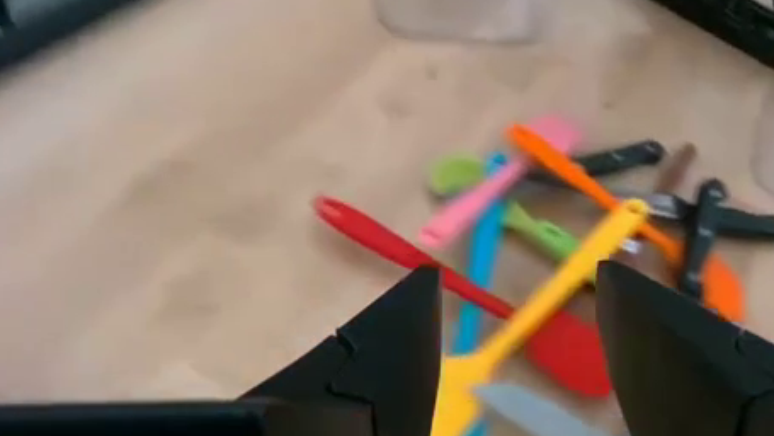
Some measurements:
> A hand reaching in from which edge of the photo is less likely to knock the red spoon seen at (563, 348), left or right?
left
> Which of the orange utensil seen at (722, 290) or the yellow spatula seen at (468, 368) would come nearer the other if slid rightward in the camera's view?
the yellow spatula
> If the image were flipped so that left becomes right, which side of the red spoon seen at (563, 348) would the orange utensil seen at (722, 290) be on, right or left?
left
